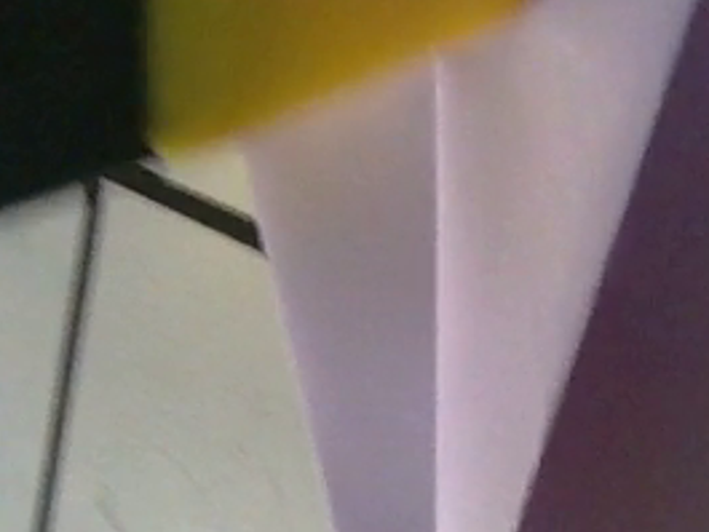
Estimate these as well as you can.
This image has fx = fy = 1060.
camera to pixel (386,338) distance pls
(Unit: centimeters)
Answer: Somewhere near 13 cm.
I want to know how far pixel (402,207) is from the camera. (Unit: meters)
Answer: The camera is 0.13 m from pixel (402,207).
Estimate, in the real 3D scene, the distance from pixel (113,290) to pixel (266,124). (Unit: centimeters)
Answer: About 10 cm, straight-line.
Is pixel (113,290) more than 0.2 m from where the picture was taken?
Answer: No.
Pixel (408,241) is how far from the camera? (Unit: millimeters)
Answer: Somewhere near 125 mm.
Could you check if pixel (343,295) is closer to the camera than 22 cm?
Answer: Yes.
